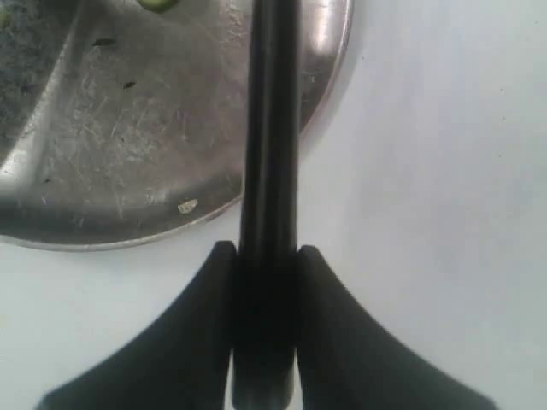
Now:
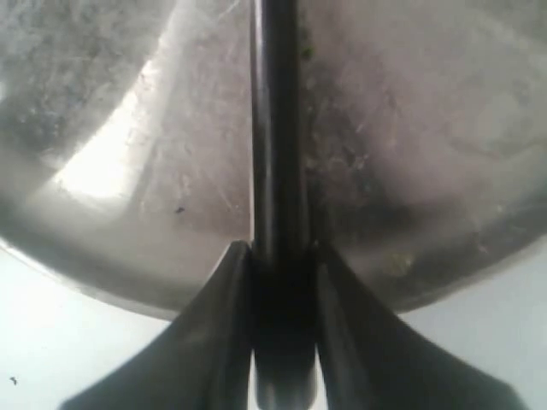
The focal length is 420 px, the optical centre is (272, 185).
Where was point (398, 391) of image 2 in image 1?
on the gripper
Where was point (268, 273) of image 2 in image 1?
on the gripper
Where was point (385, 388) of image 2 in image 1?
on the gripper
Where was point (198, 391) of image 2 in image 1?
on the gripper
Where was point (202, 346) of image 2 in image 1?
on the gripper
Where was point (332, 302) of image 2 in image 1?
on the gripper
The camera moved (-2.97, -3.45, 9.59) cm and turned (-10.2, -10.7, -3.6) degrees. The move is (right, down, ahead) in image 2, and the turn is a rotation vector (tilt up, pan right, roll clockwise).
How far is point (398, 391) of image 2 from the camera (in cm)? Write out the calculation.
In image 1: it moves with the camera, so can't triangulate
Estimated depth ≈ 5.7 cm
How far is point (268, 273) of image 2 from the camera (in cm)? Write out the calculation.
In image 1: it moves with the camera, so can't triangulate
Estimated depth ≈ 10.6 cm
